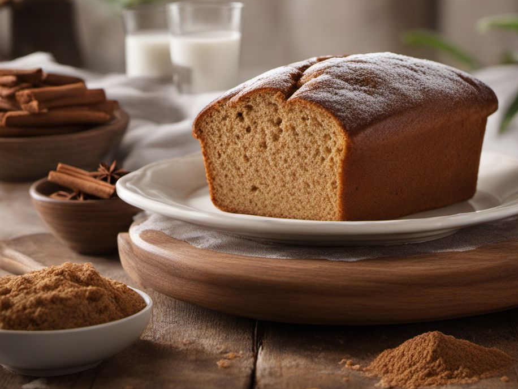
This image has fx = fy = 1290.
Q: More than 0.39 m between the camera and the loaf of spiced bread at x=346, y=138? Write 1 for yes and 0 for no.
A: 1
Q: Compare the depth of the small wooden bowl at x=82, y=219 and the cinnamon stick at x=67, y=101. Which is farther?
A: My answer is the cinnamon stick.
